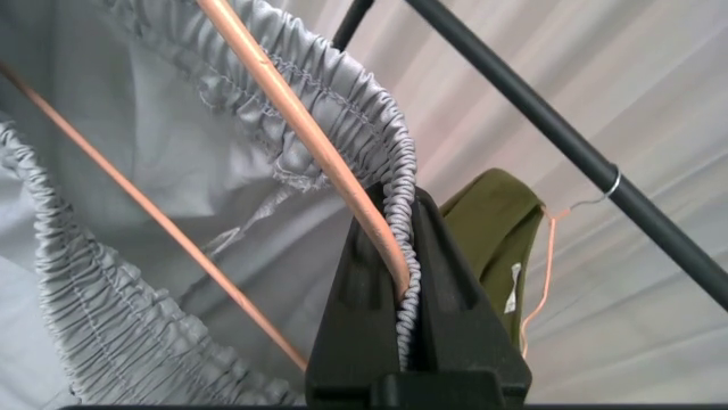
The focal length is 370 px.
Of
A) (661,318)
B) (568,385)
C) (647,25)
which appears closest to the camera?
(647,25)

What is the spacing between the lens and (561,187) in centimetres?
99.7

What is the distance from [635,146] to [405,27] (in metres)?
0.705

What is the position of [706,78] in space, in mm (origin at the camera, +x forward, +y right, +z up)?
(767, 742, 267)

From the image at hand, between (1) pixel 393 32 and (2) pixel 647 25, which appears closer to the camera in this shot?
(2) pixel 647 25

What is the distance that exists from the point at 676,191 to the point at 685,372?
521 millimetres

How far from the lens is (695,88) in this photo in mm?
782

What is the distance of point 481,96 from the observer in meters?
1.055

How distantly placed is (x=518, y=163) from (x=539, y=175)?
0.222 ft

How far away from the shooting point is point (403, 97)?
119.9 centimetres

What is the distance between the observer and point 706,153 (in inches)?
31.59

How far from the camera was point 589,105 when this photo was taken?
898 mm

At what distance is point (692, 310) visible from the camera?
0.919 metres

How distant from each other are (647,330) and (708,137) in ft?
1.763

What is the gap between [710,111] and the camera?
0.779 meters

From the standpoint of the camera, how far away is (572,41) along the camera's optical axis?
877 mm

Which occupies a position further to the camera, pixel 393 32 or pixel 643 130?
pixel 393 32

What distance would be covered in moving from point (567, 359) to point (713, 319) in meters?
0.399

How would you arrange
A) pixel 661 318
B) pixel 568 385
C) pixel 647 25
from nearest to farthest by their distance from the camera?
pixel 647 25, pixel 661 318, pixel 568 385

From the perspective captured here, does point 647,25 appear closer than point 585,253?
Yes

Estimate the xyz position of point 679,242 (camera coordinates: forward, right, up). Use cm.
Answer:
(55.5, 49.4, -6.0)

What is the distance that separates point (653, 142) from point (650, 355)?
61.0 cm

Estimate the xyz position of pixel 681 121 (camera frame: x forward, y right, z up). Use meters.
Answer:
(0.810, 0.726, 0.185)
